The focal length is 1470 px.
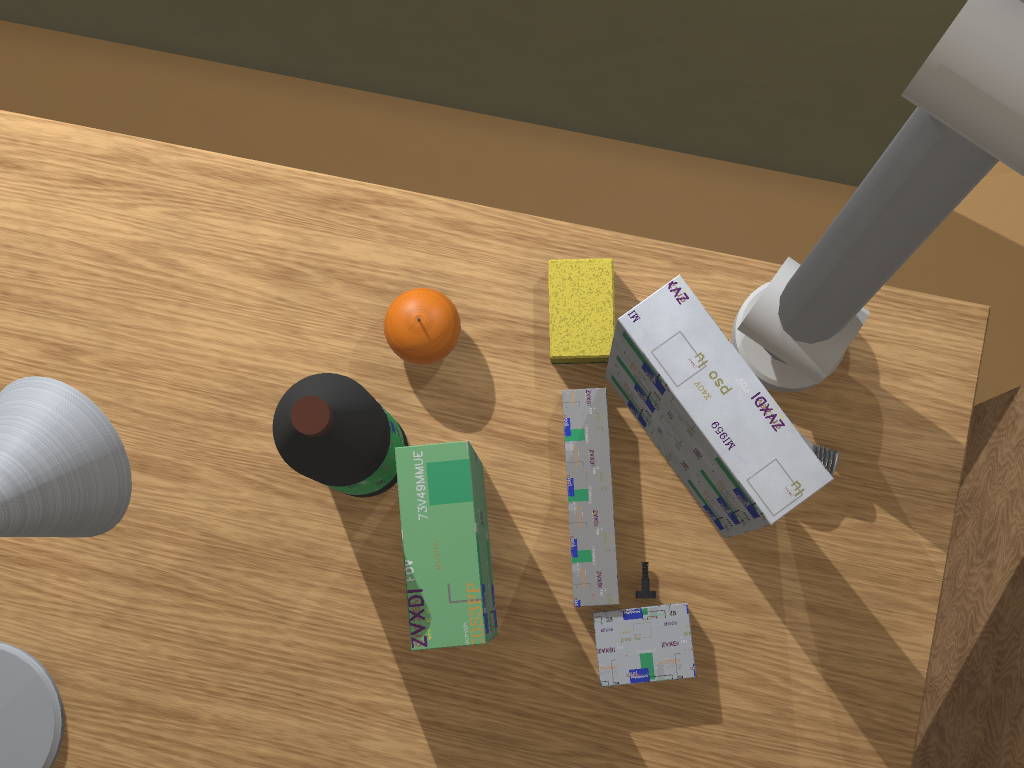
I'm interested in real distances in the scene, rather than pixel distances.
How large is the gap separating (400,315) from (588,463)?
225 mm

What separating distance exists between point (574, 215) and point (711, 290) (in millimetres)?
757

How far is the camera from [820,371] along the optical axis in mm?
1305

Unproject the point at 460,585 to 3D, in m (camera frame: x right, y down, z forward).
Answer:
(-0.041, 0.161, 1.175)

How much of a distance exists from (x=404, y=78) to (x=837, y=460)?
39.62 inches

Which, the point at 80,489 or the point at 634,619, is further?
the point at 634,619

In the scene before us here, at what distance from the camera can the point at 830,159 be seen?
6.775 feet

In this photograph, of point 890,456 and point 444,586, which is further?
point 890,456

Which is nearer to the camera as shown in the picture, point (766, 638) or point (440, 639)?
point (440, 639)

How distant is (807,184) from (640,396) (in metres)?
0.981

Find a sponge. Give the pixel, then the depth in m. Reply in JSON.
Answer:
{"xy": [581, 310], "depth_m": 1.399}

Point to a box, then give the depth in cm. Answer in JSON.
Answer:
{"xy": [710, 413], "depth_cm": 111.0}

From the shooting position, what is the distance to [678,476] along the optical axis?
4.633 feet

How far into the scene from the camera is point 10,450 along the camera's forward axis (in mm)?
1032

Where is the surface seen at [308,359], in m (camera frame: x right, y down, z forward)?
(-0.200, -0.024, 1.439)

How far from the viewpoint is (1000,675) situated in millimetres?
1670

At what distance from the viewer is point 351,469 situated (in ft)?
3.888

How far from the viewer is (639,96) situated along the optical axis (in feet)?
6.477

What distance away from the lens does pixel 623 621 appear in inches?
53.79
